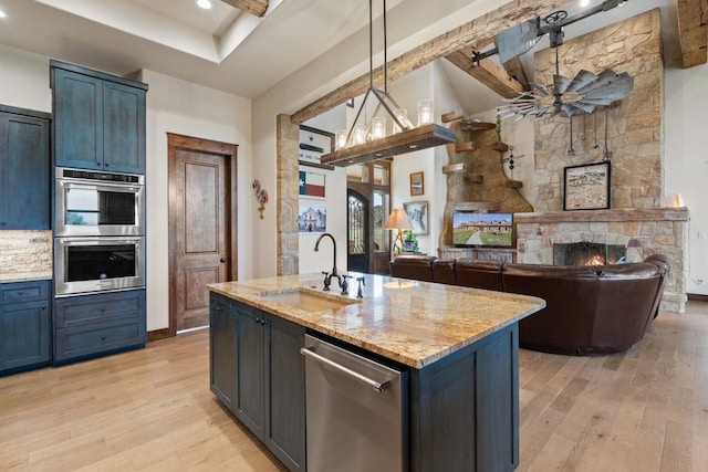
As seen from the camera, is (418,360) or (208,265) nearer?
(418,360)

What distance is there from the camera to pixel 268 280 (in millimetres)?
2896

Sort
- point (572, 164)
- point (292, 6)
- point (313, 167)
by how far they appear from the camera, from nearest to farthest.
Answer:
point (292, 6)
point (313, 167)
point (572, 164)

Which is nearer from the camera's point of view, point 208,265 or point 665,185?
point 208,265

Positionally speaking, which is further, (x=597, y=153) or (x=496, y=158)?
(x=496, y=158)

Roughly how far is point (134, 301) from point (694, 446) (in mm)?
4742

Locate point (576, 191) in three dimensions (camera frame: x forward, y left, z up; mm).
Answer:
(6012, -3953, 785)

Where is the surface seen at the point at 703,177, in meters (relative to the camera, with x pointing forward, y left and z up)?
(5.70, -5.86, 0.98)

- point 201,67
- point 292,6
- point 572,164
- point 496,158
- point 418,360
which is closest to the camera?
point 418,360

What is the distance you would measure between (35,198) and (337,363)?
3750 mm

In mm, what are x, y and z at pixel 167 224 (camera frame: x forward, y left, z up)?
(4195, 2307, 137)

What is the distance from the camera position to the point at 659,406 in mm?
2471

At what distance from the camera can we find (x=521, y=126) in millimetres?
7934

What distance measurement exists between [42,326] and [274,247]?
242 centimetres

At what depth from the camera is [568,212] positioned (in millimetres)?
5922

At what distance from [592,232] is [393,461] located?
6.08 metres

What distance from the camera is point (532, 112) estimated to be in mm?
5258

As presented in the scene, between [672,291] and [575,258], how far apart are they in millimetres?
1349

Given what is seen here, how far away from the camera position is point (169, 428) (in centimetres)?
226

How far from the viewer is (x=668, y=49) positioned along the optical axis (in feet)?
18.9

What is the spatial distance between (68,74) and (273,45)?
1988mm

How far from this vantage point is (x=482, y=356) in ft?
4.86

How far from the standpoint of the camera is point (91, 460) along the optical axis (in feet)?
6.40
